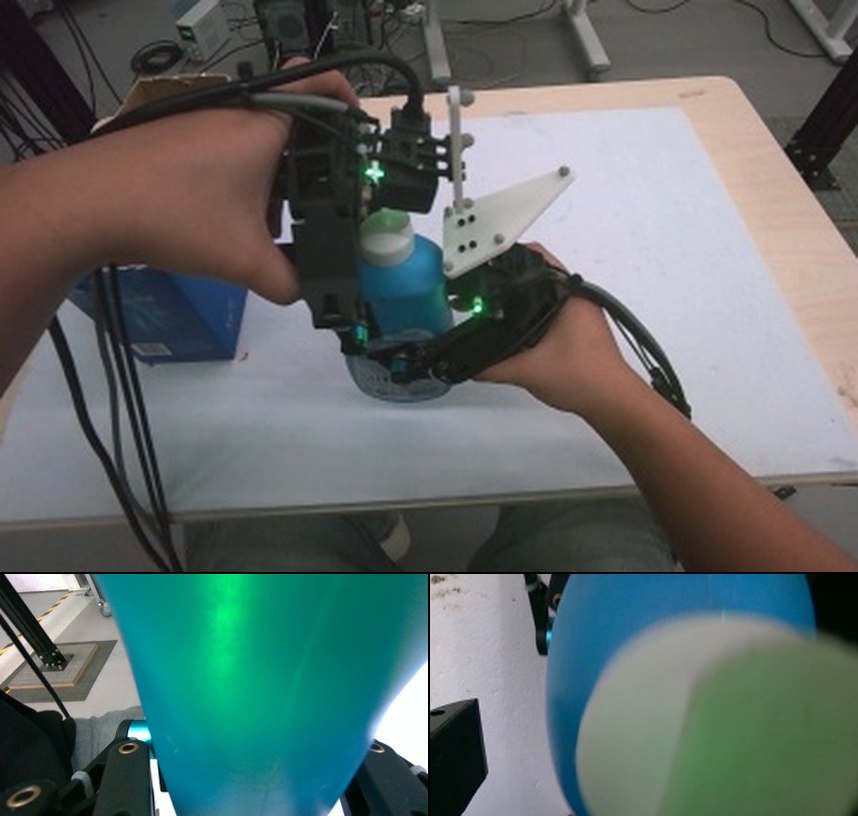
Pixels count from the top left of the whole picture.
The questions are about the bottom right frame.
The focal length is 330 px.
The actual distance between pixel (503, 747) and pixel (496, 760) is close to 0.5 inches.
Going straight from pixel (478, 637) to pixel (447, 768) covers 8.4 inches.
In this image, pixel (506, 740) is behind pixel (447, 768) by roughly 8.1 inches.
Pixel (464, 634) appears at a camera distance of 10.0 inches.
Pixel (518, 685) and pixel (464, 634) are 2.3 inches apart.
Pixel (503, 747) appears at a camera distance of 11.0 inches.
The distance between the lens and pixel (496, 760) is 11.1 inches.
From where the picture was taken, pixel (518, 685) is about 10.6 inches away.
